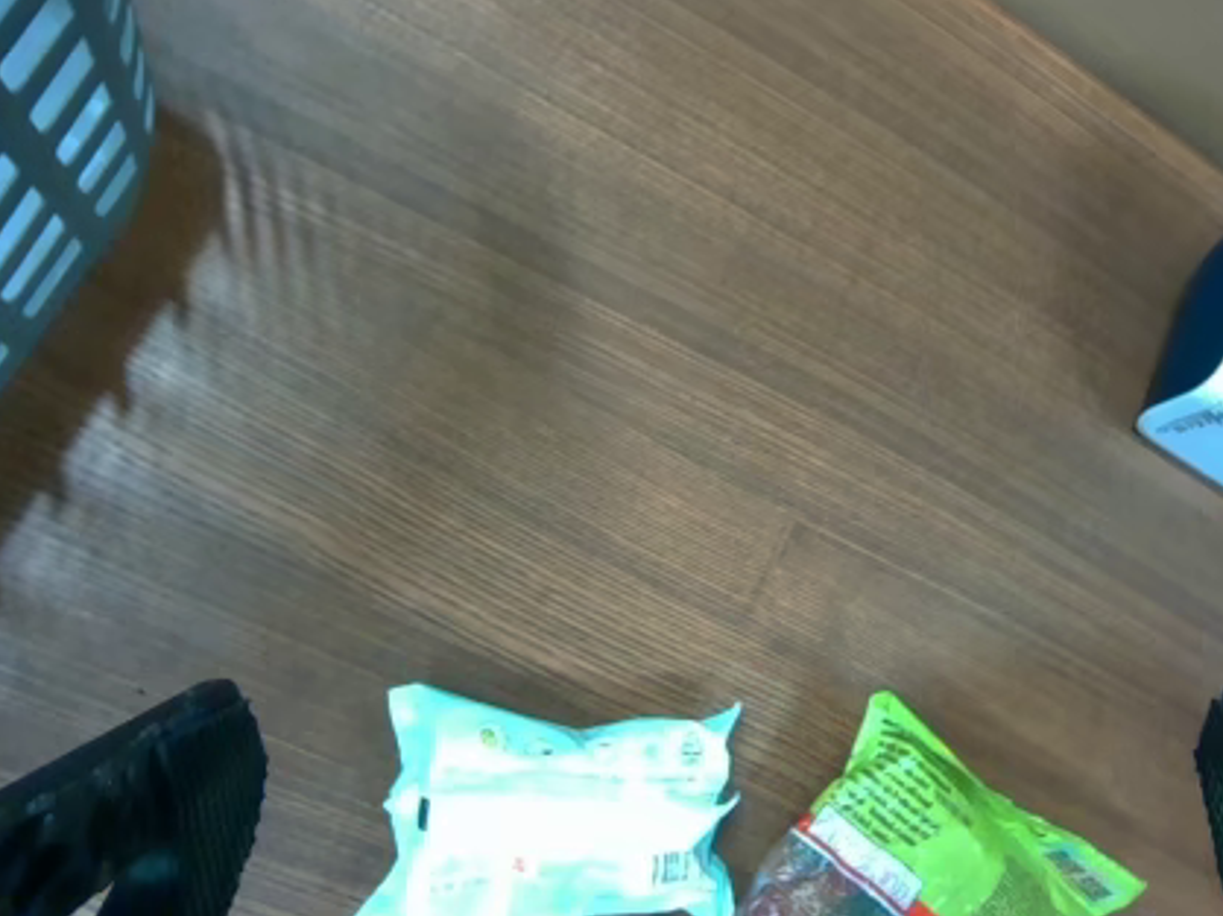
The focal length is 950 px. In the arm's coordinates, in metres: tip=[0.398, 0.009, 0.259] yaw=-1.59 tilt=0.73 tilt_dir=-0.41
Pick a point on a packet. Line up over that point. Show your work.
Packet: pixel (554, 817)
Where the gripper would land: (496, 629)
Offset right in the image ≈ 0.018 m
Offset up in the image ≈ -0.059 m
Image right, in the arm's axes = (cos(yaw), sin(yaw)) = (cos(-1.59), sin(-1.59)) = (-0.019, -1.000)
Image up, in the arm's axes = (-sin(yaw), cos(yaw)) = (1.000, -0.019)
Move = offset right * image right + offset up * image up = 0.018 * (-0.019, -1.000) + (-0.059) * (1.000, -0.019) = (-0.059, -0.017) m
Target = tip + move = (0.398, 0.009) + (-0.059, -0.017) = (0.339, -0.008) m
Length of the move = sqrt((-0.059)^2 + (-0.017)^2) = 0.061 m
Lined up already (within 0.02 m)? 0.061 >= 0.02, so no
